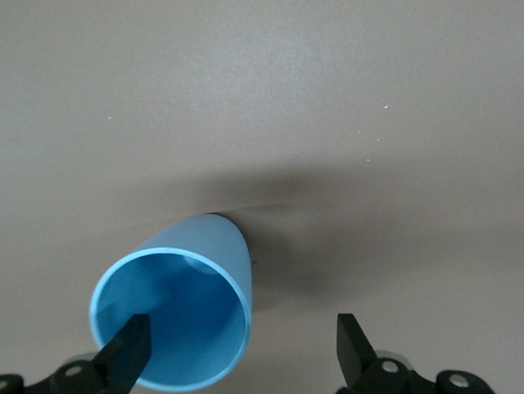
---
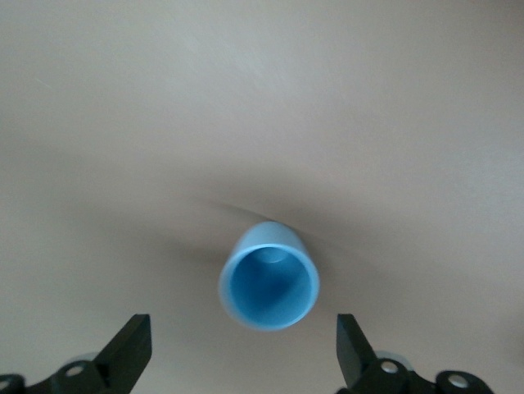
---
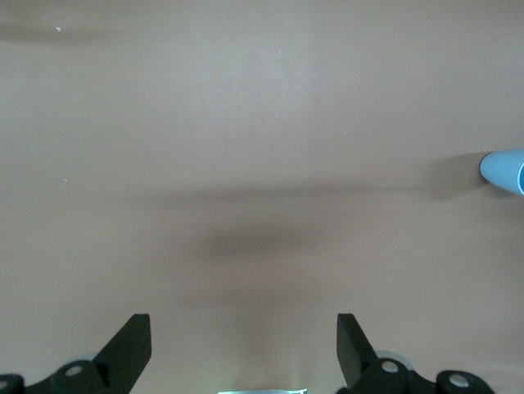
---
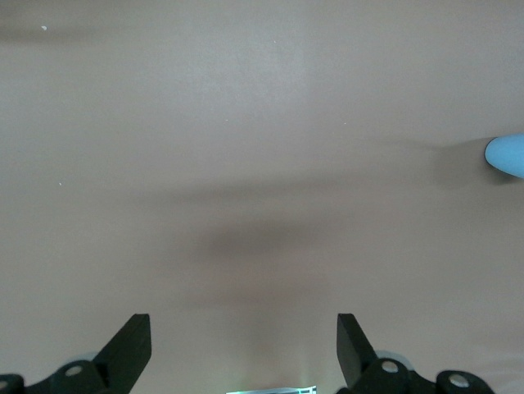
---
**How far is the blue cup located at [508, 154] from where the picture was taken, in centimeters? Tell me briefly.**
The depth is 51.9 cm.

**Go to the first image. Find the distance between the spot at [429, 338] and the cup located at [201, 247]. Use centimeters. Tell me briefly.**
My estimate is 23.2 cm.

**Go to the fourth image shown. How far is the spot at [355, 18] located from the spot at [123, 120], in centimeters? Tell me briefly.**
My estimate is 41.0 cm.

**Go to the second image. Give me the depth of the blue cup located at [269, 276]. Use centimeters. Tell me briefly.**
About 32.0 cm from the camera.

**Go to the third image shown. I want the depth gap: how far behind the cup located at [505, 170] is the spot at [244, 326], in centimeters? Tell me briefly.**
by 13.8 cm

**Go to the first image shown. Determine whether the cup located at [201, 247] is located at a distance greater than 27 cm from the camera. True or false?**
False

